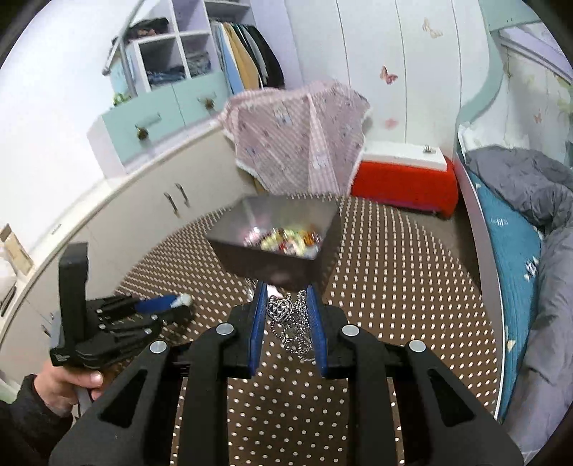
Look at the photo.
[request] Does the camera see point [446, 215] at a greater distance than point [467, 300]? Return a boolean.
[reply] True
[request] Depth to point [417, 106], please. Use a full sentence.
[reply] As far as I can tell, point [417, 106] is 1.12 meters from the camera.
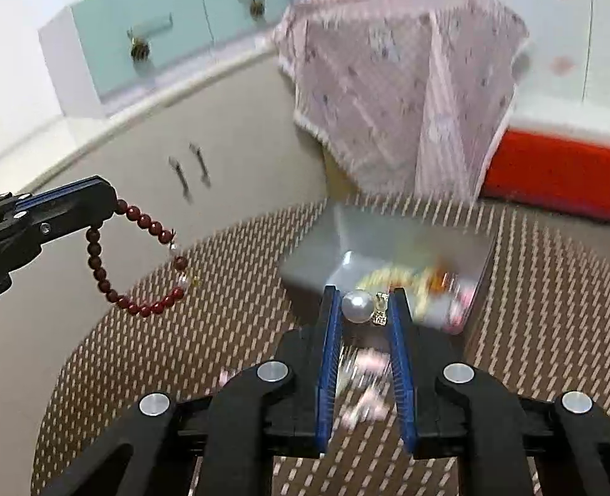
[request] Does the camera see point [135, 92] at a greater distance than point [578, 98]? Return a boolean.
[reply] False
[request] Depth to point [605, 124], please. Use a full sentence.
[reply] As far as I can tell, point [605, 124] is 1.02 meters from the camera.
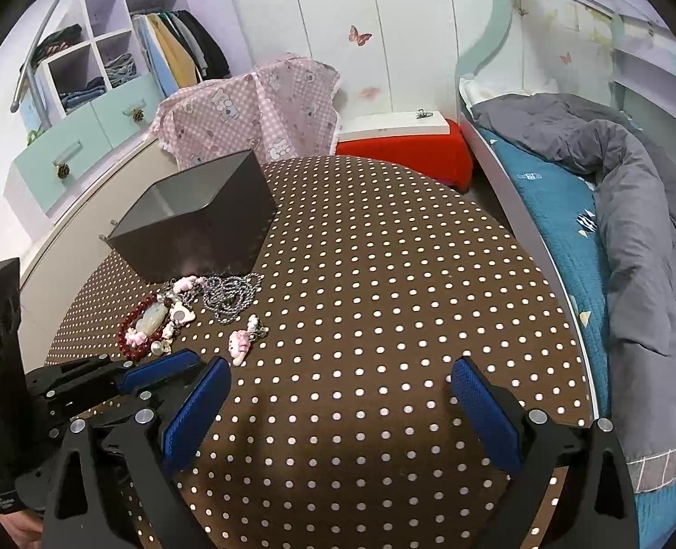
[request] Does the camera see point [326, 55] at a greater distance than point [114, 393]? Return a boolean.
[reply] True
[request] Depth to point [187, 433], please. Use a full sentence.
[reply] As far as I can tell, point [187, 433] is 0.07 meters from the camera.
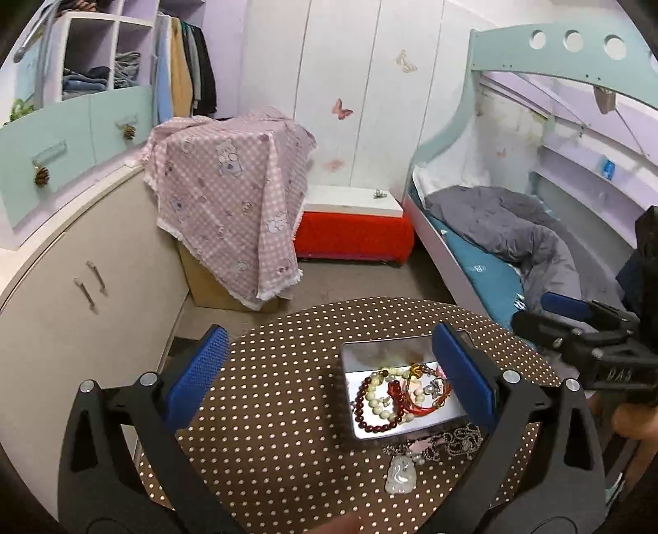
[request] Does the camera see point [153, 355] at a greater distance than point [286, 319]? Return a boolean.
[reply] True
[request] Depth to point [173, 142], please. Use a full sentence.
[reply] As far as I can tell, point [173, 142] is 0.70 meters from the camera.
